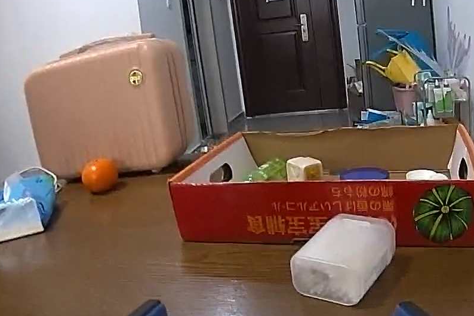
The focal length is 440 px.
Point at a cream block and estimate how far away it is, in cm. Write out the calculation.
Location: (303, 167)
Opposite edges: (286, 169), (323, 169)
Apparent span = 323 - 286 = 37 px
Actual span ≈ 5.0 cm
Distance = focal length · actual span / apparent span = 440 · 5.0 / 37 = 59.5 cm
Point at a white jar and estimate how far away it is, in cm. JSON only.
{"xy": [344, 260], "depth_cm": 34.7}
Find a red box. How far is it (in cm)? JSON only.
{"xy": [281, 221], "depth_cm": 44.6}
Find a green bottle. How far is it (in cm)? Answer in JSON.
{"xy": [269, 168], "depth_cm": 60.9}
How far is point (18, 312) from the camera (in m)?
0.381
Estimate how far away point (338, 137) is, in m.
0.623
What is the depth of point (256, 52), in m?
4.841
